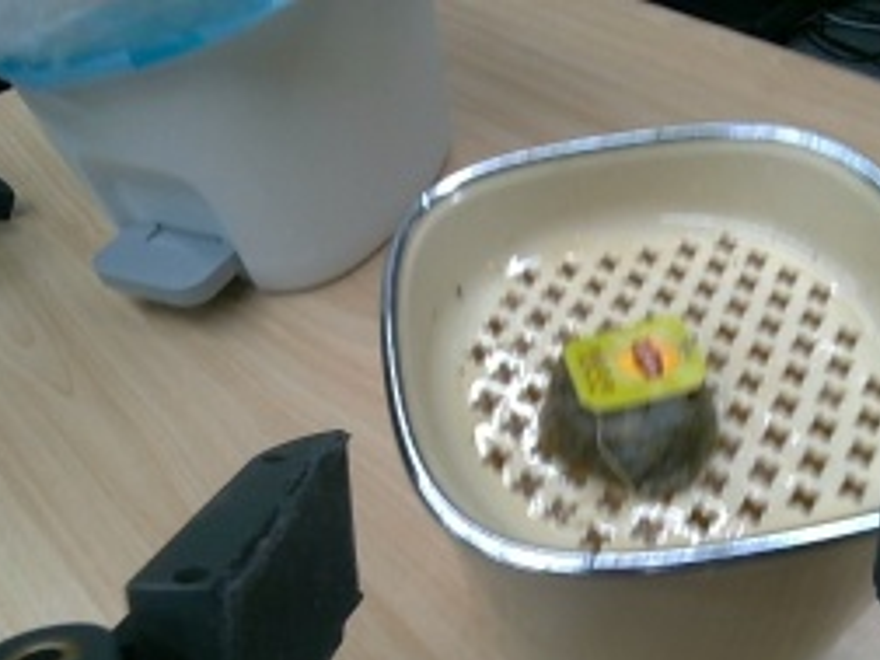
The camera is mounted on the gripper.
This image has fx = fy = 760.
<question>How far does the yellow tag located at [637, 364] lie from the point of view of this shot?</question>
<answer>Depth: 187 mm.</answer>
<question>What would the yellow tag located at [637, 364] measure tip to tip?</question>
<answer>31 mm or so.</answer>
